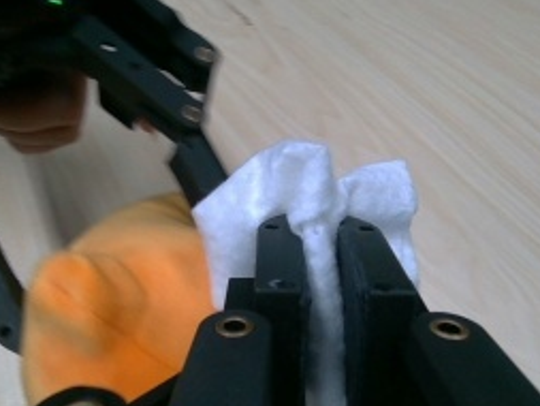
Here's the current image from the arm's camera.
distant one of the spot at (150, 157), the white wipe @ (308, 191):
The spot at (150, 157).
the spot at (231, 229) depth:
10.4 cm.
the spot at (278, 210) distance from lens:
10.4 cm.
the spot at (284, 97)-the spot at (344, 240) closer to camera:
The spot at (344, 240).
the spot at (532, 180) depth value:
28.2 cm.
